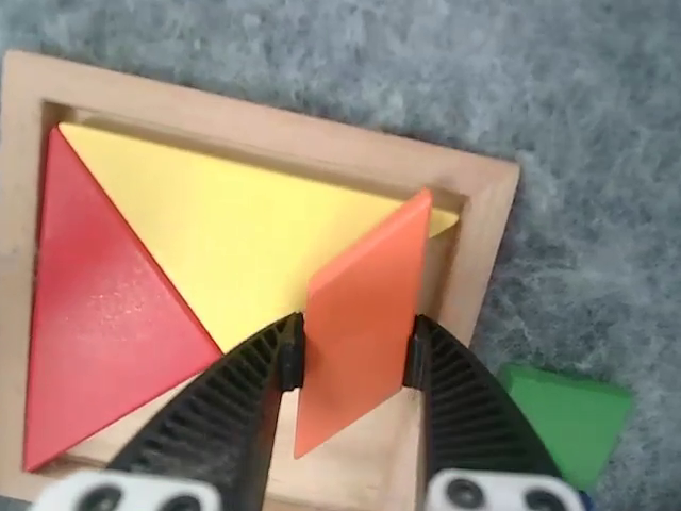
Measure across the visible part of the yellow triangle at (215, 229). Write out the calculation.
Actual span ~ 4.2 cm
Edge pixels: (196, 313), (232, 161)
Span in pixels = sqrt((232 - 196)**2 + (313 - 161)**2) = 156 px
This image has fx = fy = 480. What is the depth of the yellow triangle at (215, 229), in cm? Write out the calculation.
Depth = focal length * actual span / span in pixels = 480 * 4.2 / 156 = 12.9 cm
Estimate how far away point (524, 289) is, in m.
0.132
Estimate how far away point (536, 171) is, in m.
0.124
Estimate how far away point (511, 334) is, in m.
0.135
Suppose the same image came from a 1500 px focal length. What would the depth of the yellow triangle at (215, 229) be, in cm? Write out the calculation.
Depth = focal length * actual span / span in pixels = 1500 * 4.2 / 156 = 40.4 cm
